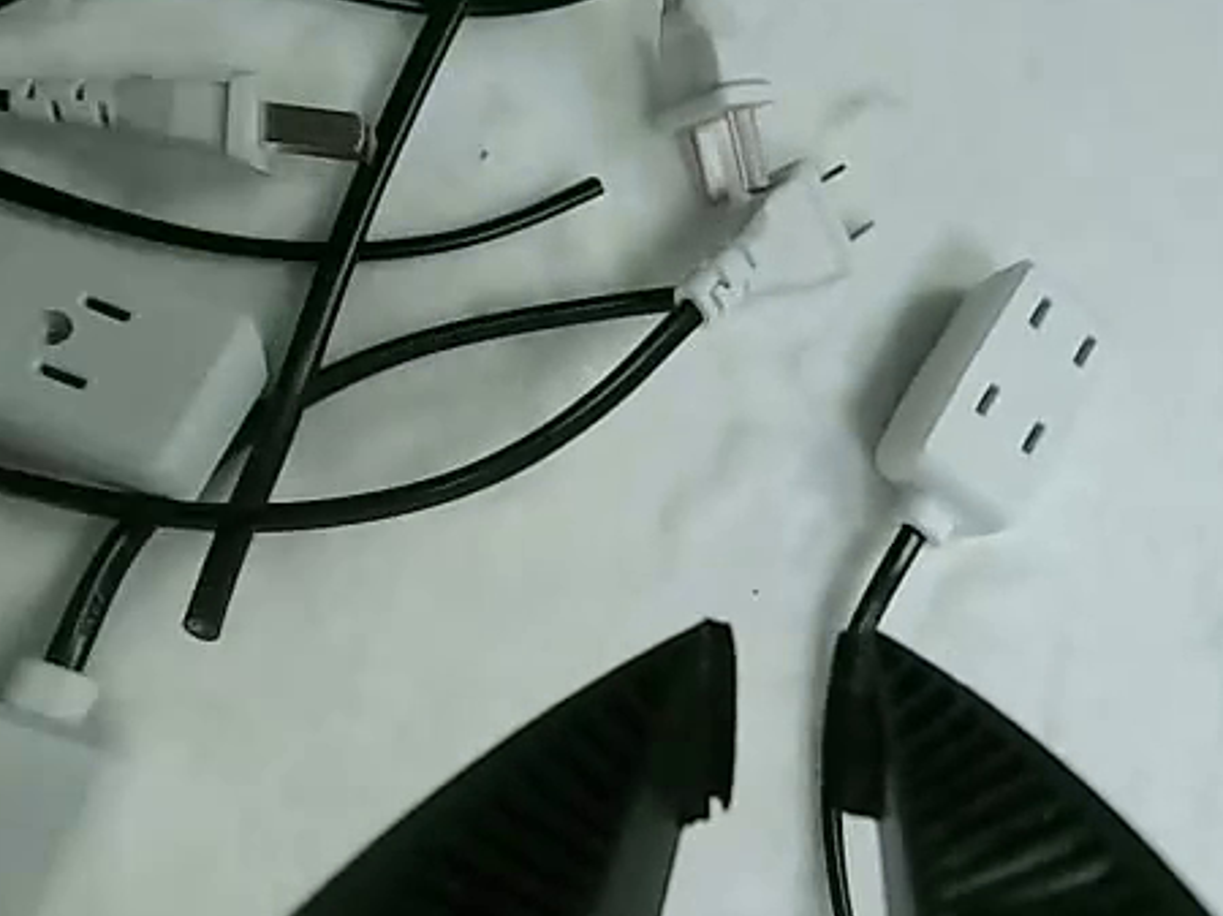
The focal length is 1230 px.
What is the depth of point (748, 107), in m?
0.245
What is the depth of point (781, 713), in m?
0.227
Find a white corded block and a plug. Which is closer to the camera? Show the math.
White corded block: at (6, 773), depth: about 17.7 cm
Plug: at (979, 433), depth: about 23.1 cm
Compare the depths: 17.7 < 23.1
Closer to the camera: white corded block
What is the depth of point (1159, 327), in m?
0.273
